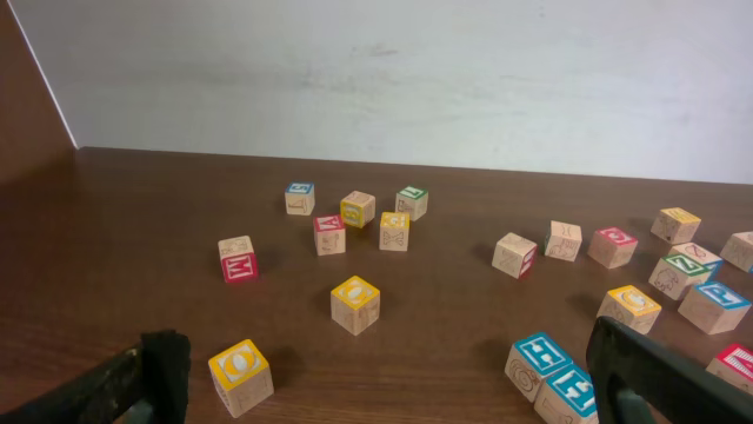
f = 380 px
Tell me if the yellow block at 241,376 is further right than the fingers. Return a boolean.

False

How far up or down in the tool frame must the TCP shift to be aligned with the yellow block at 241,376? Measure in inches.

Down: 5.3 inches

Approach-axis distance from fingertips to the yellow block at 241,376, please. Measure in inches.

4.2 inches

